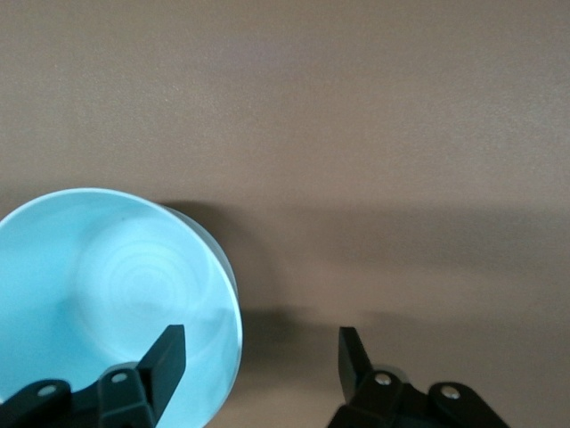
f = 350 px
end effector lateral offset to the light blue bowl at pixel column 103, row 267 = 9 centimetres left
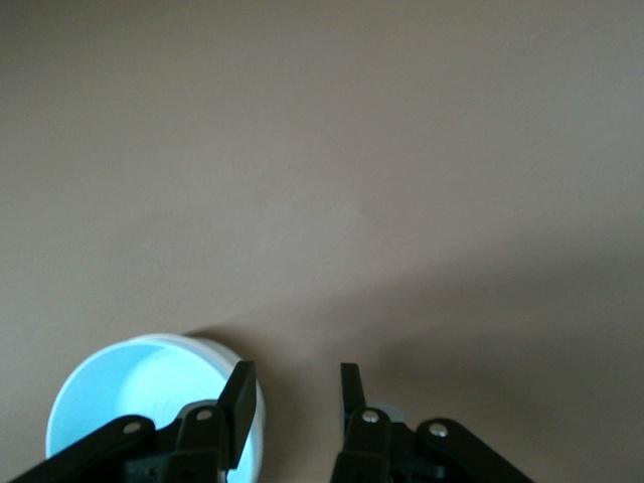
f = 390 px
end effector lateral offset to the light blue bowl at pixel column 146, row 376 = 10 centimetres left
